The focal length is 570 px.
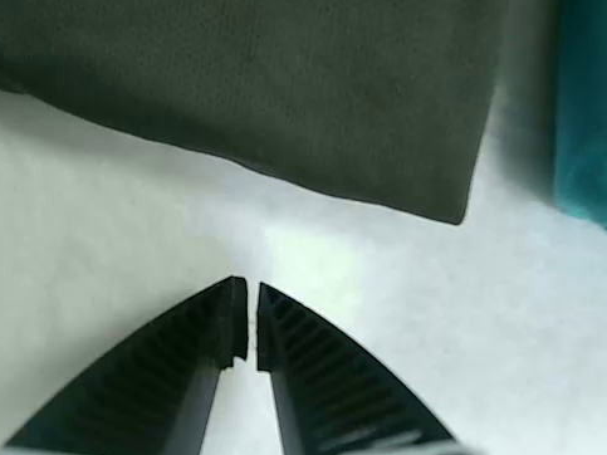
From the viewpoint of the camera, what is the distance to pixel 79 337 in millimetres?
126

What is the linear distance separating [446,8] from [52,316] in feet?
0.375

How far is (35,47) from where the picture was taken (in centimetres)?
11.5

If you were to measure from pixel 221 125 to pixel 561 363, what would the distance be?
10.0 cm

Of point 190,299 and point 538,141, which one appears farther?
point 538,141

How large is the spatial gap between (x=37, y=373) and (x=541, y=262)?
122 mm

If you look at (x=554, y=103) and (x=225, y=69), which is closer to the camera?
(x=225, y=69)

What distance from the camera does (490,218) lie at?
142 millimetres

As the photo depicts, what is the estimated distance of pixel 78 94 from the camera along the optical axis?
0.389ft

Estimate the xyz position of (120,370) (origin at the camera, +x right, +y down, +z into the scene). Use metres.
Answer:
(-0.032, 0.025, 0.098)

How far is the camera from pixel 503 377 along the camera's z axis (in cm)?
14.1

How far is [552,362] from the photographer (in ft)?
0.470

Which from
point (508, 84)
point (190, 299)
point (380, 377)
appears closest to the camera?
point (380, 377)

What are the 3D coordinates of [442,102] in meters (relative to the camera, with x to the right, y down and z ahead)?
(0.032, -0.029, 0.132)

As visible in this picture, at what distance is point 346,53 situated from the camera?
128 millimetres

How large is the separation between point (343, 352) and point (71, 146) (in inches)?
3.02

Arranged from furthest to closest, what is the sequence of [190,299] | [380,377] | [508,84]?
[508,84] → [190,299] → [380,377]

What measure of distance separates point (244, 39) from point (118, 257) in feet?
0.185

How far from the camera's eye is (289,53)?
12.5 cm

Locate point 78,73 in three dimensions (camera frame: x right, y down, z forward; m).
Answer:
(-0.047, -0.032, 0.117)

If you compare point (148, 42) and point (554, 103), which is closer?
point (148, 42)

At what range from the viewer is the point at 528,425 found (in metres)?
0.141

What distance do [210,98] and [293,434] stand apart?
0.229 feet
